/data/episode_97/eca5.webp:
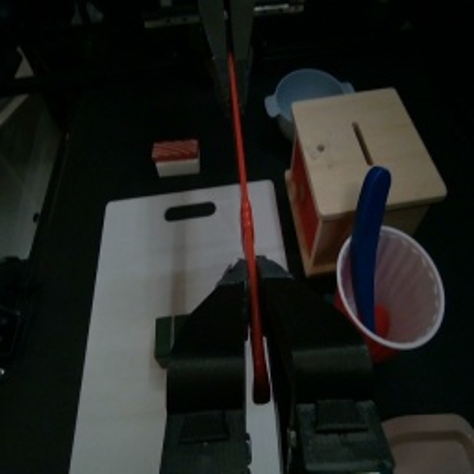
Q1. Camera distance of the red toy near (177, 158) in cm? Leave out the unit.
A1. 45.2

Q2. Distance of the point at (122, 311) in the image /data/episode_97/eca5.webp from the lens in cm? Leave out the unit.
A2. 37.1

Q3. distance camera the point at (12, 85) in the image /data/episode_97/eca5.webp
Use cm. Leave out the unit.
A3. 53.1

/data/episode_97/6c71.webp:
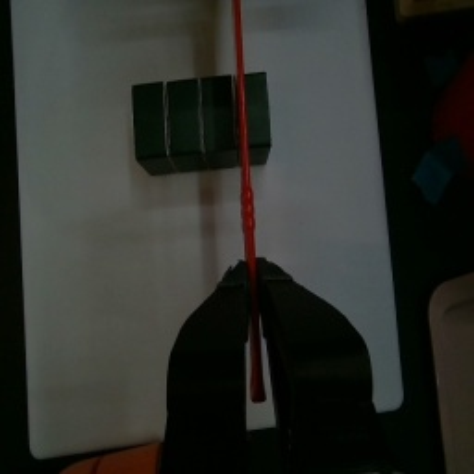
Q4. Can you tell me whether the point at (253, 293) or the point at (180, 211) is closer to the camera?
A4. point at (253, 293)

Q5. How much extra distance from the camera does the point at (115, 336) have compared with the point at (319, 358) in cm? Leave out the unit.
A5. 12.6

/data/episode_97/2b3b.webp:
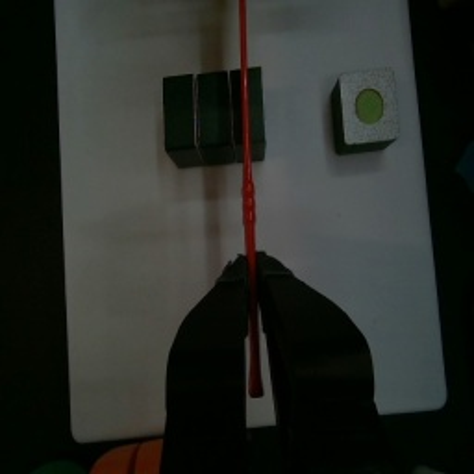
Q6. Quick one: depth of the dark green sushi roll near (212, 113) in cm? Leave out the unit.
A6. 17.1

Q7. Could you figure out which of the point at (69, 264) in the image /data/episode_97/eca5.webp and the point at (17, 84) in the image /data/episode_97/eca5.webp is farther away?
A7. point at (17, 84) in the image /data/episode_97/eca5.webp

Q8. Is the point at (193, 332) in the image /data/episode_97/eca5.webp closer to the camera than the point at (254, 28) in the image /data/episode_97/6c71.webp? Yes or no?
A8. Yes

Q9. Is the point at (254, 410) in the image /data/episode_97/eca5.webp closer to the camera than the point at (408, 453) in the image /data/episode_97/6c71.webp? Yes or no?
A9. No

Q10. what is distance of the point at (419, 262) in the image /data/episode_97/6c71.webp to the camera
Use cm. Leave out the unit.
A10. 20.3

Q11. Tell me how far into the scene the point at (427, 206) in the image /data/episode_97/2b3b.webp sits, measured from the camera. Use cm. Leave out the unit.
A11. 19.6

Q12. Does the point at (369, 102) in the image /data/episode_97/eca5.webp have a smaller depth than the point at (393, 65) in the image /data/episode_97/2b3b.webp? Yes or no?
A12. No

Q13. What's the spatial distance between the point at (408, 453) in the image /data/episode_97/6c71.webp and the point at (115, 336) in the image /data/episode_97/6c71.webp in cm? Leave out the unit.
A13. 21.1

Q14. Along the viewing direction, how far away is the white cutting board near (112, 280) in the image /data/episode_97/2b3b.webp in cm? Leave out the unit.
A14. 20.2

